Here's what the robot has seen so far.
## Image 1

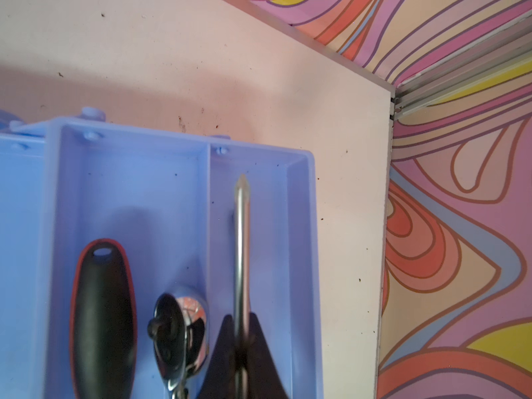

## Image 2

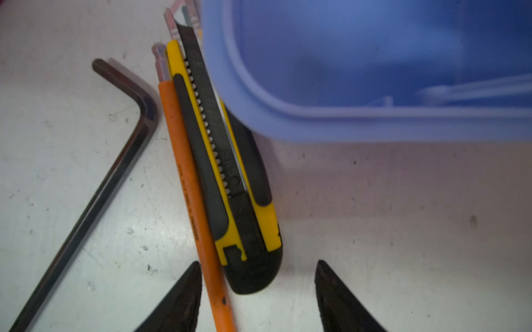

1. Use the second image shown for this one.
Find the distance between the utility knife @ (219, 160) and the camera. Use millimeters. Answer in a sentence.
The scene depth at the utility knife @ (219, 160) is 106 millimeters.
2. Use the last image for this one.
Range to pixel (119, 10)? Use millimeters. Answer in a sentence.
From where the picture was taken, pixel (119, 10) is about 112 millimeters away.
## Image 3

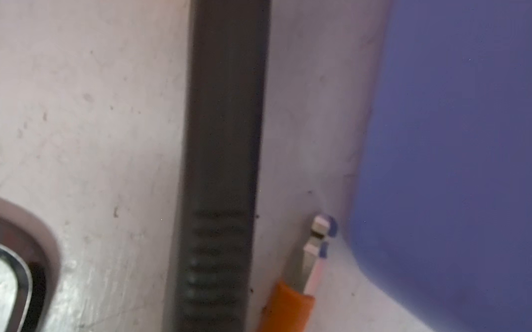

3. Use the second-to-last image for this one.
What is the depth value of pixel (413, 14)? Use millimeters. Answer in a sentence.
The distance between the camera and pixel (413, 14) comes out to 116 millimeters.
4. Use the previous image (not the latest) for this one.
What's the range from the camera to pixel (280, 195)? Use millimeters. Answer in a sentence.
From the lens, pixel (280, 195) is about 120 millimeters away.
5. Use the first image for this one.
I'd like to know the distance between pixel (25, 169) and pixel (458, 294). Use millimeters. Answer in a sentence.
The distance separating pixel (25, 169) and pixel (458, 294) is roughly 445 millimeters.
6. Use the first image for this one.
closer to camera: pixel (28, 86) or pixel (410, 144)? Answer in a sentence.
Of pixel (28, 86) and pixel (410, 144), nearest the camera position is pixel (28, 86).
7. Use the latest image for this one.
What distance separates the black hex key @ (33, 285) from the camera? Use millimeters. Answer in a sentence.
The distance between the lens and the black hex key @ (33, 285) is 75 millimeters.
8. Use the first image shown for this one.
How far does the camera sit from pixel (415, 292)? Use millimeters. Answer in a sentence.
From where the picture was taken, pixel (415, 292) is about 360 millimeters away.
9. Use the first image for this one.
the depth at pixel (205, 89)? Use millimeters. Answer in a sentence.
The camera is separated from pixel (205, 89) by 238 millimeters.
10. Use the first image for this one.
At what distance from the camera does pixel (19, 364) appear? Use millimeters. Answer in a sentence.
Along the camera's viewing axis, pixel (19, 364) is 98 millimeters out.
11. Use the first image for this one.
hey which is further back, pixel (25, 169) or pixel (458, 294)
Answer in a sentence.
From the camera's viewpoint, the farther of pixel (25, 169) and pixel (458, 294) is pixel (458, 294).
